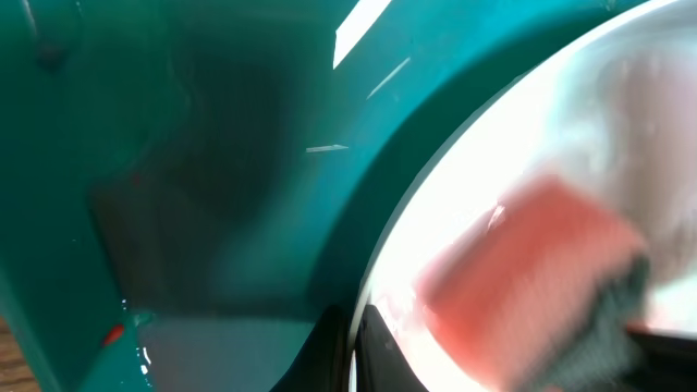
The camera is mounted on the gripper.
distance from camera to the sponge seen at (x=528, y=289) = 110 millimeters
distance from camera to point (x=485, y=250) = 104 millimeters
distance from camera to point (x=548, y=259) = 109 millimeters
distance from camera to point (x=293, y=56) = 75 millimeters
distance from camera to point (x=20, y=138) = 68 millimeters
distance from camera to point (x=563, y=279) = 112 millimeters
